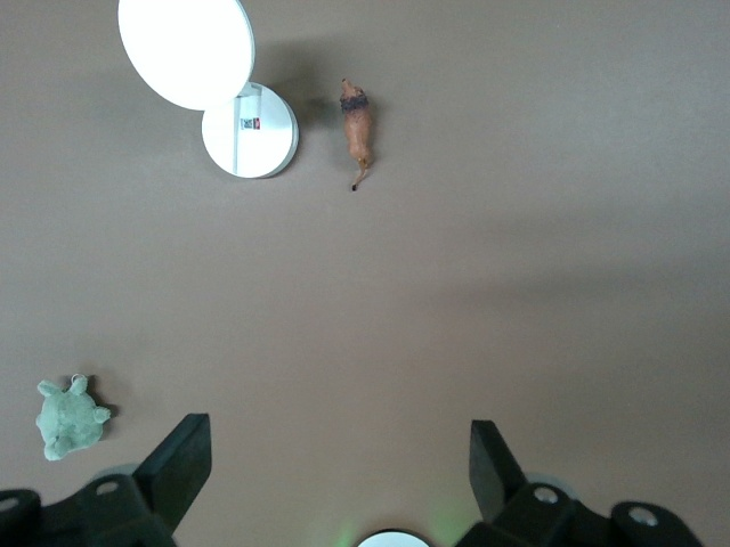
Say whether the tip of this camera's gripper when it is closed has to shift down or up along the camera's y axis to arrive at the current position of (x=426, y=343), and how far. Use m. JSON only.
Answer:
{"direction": "down", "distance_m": 0.032}

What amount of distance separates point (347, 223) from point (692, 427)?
1.936ft

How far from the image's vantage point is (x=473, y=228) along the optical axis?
0.603 metres

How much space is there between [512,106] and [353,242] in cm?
27.3

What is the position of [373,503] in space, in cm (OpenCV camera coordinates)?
(0.8, 35.8, 69.9)

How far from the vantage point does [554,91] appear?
1.843 ft

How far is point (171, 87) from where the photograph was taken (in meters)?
0.402

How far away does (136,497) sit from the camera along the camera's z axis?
108 millimetres

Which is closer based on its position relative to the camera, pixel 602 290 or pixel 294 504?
pixel 602 290

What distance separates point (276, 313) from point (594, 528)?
0.572 metres

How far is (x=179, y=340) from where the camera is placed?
0.656 meters

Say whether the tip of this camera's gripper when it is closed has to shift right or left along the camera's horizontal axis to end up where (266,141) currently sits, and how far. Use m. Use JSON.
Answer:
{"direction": "left", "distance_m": 0.120}

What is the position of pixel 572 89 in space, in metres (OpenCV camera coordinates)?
(0.260, -0.241, 0.560)

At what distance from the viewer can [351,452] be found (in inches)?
26.87

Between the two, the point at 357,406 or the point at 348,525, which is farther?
the point at 348,525

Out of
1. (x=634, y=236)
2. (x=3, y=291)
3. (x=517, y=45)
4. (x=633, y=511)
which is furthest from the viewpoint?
(x=3, y=291)

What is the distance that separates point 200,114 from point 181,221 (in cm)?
14.8

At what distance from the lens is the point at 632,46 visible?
547 millimetres

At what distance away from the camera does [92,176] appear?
61.1cm

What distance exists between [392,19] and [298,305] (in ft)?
1.305

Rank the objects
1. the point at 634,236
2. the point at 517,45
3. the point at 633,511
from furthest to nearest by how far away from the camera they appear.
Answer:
1. the point at 634,236
2. the point at 517,45
3. the point at 633,511

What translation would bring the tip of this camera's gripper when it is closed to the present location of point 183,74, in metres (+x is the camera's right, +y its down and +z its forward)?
(-0.157, -0.246, 0.231)

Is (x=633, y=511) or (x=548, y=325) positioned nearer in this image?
(x=633, y=511)

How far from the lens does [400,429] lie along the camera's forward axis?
67.0 cm

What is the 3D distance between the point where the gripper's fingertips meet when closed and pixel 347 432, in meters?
0.540

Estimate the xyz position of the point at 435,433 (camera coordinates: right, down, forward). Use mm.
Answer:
(101, 236, 669)
